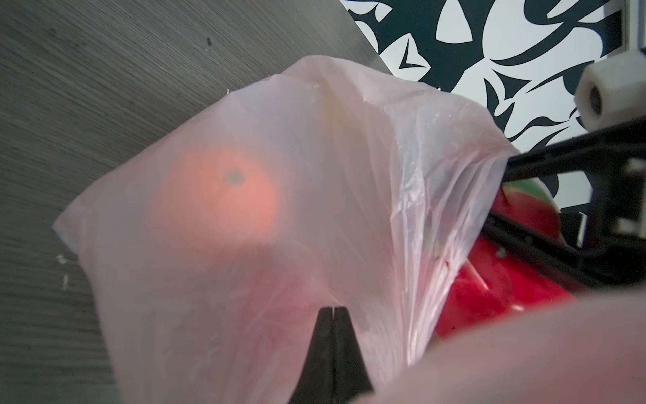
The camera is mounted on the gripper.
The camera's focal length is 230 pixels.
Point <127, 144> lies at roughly 0.148 m from the camera.
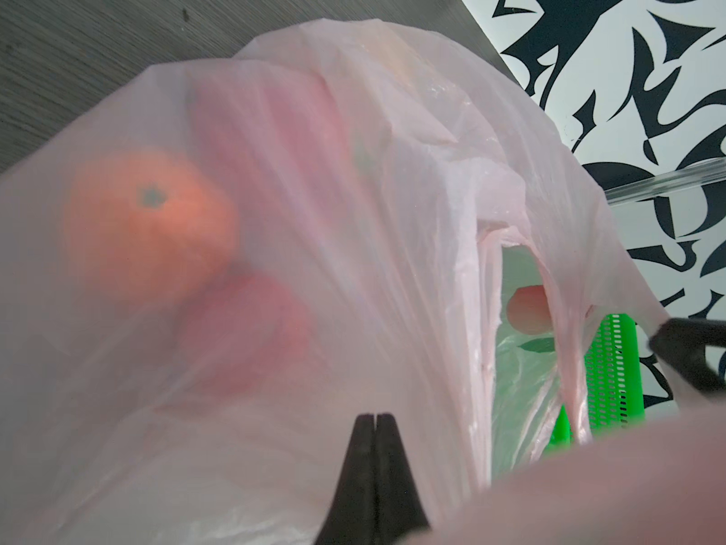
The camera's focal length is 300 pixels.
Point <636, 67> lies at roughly 0.525 m from the camera.
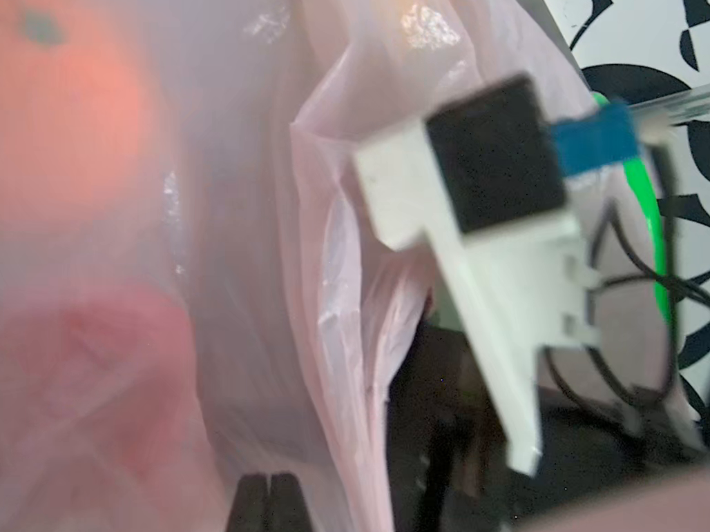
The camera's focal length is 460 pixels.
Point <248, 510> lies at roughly 0.081 m from the camera.
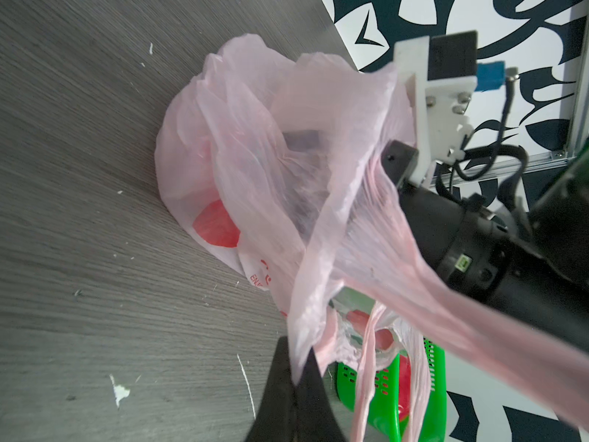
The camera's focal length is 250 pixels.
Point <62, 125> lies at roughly 0.154 m from the camera.
